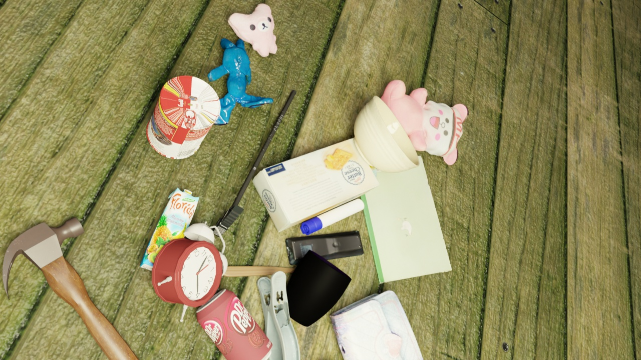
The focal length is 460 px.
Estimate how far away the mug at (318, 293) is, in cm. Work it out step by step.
Edges: (330, 262), (291, 318)
Actual size ≈ 11.0 cm
Size in the image = √((330 − 291)² + (318 − 262)²) = 68 px
Distance from the camera = focal length × actual size / size in the image = 460 × 11.0 / 68 = 74.4 cm
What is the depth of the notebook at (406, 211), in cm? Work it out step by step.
Edges: (380, 171), (409, 278)
Actual size ≈ 22.3 cm
Size in the image = √((409 − 380)² + (278 − 171)²) = 111 px
Distance from the camera = focal length × actual size / size in the image = 460 × 22.3 / 111 = 92.4 cm
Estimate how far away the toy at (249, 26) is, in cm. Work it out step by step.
Edges: (257, 5), (275, 53)
Actual size ≈ 9.8 cm
Size in the image = √((275 − 257)² + (53 − 5)²) = 51 px
Distance from the camera = focal length × actual size / size in the image = 460 × 9.8 / 51 = 88.4 cm
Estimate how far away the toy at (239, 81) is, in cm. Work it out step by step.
Edges: (222, 38), (254, 107)
Actual size ≈ 13.5 cm
Size in the image = √((254 − 222)² + (107 − 38)²) = 76 px
Distance from the camera = focal length × actual size / size in the image = 460 × 13.5 / 76 = 81.7 cm
